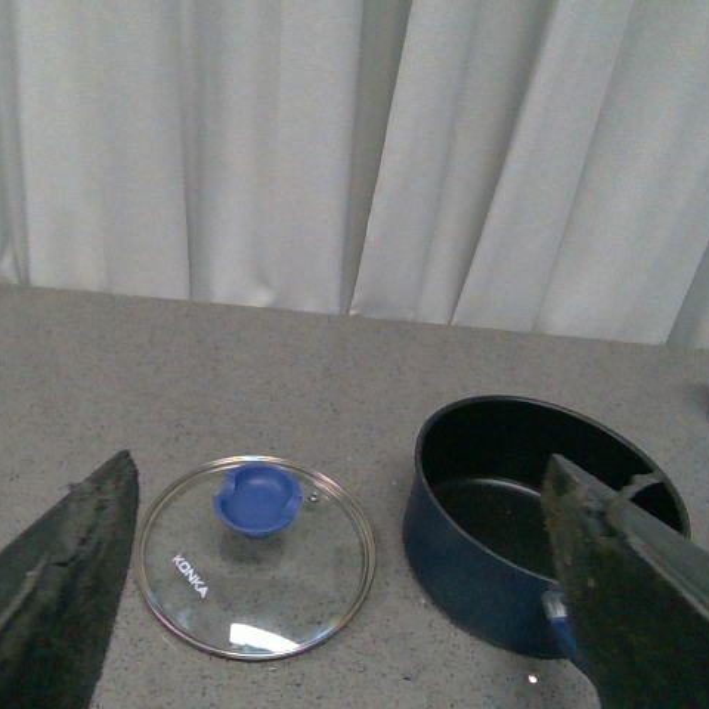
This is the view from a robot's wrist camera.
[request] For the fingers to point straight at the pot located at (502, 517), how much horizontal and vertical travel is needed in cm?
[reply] right by 16.5cm / down by 26.8cm
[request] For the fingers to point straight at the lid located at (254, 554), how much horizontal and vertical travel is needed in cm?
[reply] left by 2.8cm / down by 26.1cm
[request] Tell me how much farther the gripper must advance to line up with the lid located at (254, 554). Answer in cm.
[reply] 21.6cm
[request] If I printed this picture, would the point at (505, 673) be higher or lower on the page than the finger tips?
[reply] lower
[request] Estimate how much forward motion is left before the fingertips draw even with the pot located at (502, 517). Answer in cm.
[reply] 25.9cm
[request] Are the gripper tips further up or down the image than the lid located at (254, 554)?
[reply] up
